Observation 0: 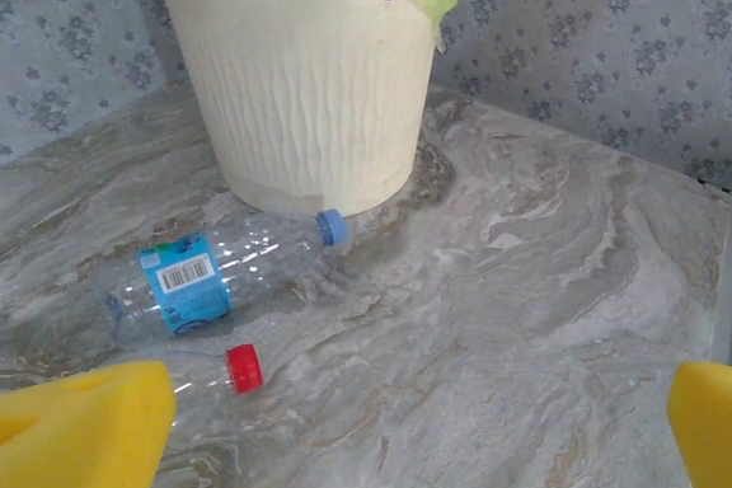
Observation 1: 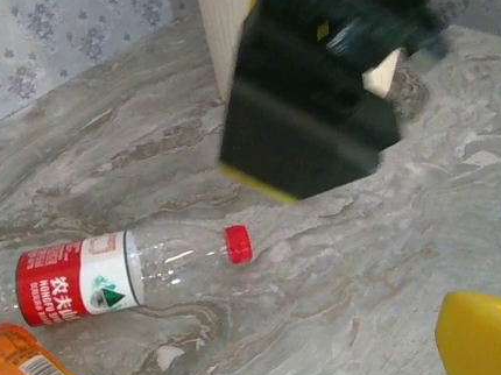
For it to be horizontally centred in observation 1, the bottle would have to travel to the right.
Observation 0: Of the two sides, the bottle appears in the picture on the left.
